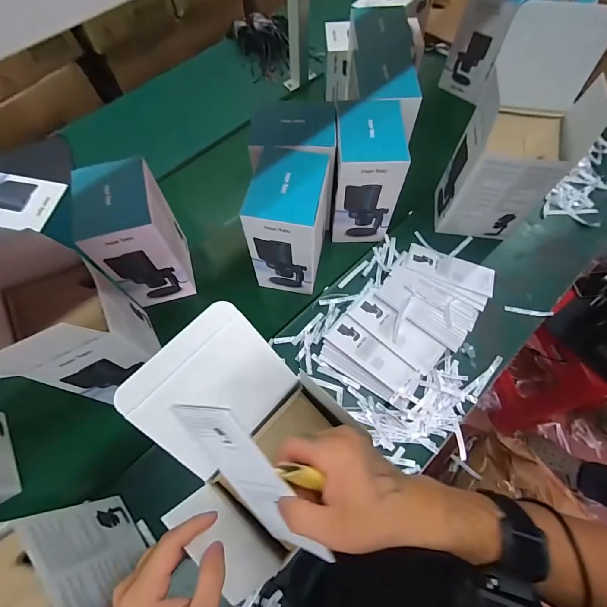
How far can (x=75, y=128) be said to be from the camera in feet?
2.90

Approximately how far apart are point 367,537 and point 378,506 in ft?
0.07

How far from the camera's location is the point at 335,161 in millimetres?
616

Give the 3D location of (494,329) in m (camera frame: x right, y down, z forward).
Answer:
(0.384, 0.052, 0.691)

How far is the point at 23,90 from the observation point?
2.941ft

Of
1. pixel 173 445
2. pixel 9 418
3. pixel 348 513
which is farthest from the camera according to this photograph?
pixel 9 418

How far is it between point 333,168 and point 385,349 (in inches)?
13.59

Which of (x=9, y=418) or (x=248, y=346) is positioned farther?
(x=9, y=418)

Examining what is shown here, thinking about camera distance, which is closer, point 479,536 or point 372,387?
point 479,536

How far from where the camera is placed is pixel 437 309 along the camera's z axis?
2.190 ft

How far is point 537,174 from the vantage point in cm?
57.9

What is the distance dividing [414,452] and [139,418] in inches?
17.77

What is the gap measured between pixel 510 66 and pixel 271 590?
2.924ft

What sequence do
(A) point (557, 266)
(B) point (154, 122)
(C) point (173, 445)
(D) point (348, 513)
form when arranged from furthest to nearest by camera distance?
(B) point (154, 122) > (A) point (557, 266) > (C) point (173, 445) > (D) point (348, 513)

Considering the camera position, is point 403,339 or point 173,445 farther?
point 403,339

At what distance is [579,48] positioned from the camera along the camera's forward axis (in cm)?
51.1

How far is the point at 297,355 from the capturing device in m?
0.66

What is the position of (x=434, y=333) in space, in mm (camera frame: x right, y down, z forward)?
(245, 55, 644)

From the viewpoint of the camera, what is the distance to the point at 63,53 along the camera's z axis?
898mm

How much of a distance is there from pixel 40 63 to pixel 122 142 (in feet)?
0.89

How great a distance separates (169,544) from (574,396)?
1.13 meters

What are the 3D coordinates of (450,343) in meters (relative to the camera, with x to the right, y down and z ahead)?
(0.273, 0.074, 0.640)

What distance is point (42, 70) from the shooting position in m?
0.90
